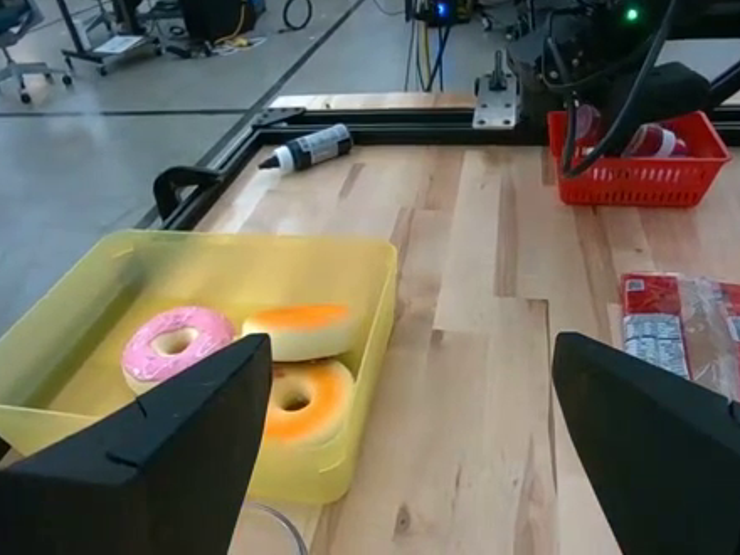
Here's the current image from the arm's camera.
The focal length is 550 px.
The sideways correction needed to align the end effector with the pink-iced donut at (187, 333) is 5.8 inches to the left.
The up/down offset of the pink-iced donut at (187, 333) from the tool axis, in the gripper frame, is 5.5 inches down.
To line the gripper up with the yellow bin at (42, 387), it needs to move 9.7 inches to the left.
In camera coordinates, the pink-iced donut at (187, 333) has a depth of 16.2 inches.
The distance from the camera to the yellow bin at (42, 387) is 15.5 inches.
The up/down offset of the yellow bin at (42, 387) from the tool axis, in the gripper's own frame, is 6.6 inches down.
